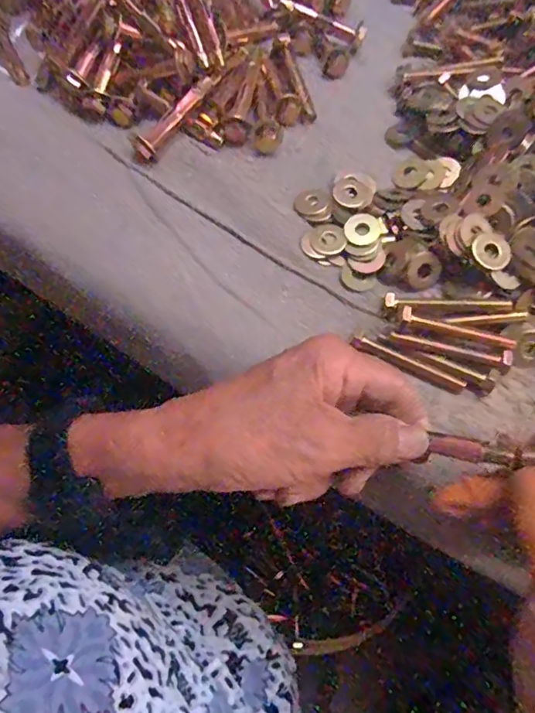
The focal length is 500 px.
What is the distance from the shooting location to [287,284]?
0.287m

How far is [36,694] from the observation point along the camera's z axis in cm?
18.5

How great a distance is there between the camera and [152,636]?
236mm

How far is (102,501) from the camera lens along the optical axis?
0.293 m

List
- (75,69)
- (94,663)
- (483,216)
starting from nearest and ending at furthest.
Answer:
(94,663) < (483,216) < (75,69)

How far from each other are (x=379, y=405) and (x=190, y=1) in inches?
10.70

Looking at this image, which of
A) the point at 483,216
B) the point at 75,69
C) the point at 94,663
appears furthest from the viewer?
the point at 75,69

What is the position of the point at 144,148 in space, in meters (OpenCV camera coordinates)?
(-0.076, -0.128, 0.308)

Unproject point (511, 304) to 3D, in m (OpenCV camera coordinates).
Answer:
(0.129, -0.028, 0.264)

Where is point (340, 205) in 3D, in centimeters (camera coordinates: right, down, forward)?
(4.4, -9.1, 30.2)

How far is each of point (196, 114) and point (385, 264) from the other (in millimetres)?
152

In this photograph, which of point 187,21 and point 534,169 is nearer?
point 534,169

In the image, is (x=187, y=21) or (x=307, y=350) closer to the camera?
(x=307, y=350)

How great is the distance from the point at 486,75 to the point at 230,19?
0.169 meters

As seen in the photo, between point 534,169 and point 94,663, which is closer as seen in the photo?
point 94,663

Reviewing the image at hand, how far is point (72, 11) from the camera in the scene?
31.0 centimetres

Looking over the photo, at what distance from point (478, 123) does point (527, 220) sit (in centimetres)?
7.6

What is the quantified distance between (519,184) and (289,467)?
7.99 inches

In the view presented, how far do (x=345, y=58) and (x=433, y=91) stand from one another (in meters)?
0.069

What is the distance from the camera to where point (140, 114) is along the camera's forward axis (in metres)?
0.315

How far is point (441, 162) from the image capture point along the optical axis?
0.309 metres

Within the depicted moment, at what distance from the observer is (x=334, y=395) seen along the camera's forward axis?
211 mm

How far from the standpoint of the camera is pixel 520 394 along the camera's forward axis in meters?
0.262
